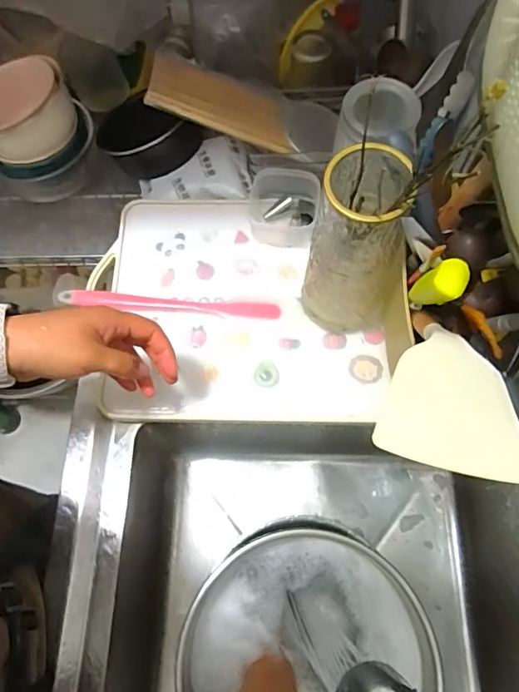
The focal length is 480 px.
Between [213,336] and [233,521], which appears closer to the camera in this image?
[213,336]

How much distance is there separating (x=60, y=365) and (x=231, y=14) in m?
0.57

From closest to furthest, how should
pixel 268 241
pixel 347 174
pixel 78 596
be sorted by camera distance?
pixel 347 174 < pixel 78 596 < pixel 268 241

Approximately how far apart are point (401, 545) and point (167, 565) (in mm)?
325

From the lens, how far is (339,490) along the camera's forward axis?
2.274ft

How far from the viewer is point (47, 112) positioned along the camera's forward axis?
0.54 metres

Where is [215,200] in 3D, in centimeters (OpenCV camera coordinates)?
(-5.5, -18.1, 59.7)

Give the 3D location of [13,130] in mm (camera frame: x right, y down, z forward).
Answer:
(-280, -245, 549)

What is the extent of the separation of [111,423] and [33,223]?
1.007 ft

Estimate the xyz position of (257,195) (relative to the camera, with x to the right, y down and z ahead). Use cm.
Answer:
(-0.2, -17.6, 56.7)

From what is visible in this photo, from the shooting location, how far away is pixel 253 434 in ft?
2.18

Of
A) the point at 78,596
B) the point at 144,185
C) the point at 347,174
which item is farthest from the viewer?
the point at 144,185

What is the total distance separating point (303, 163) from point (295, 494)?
448mm

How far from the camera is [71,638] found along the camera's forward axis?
45.7 centimetres

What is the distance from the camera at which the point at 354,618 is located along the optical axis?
1.577ft

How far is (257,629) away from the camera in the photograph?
488 millimetres

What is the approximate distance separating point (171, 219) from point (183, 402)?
0.746ft

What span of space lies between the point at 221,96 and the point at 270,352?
29.8 cm

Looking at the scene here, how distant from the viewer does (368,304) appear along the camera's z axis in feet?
1.58

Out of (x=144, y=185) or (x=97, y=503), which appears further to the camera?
(x=144, y=185)

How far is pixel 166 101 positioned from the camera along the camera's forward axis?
0.52 meters

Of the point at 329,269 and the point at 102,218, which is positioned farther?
the point at 102,218

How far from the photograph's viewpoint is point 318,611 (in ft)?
1.63
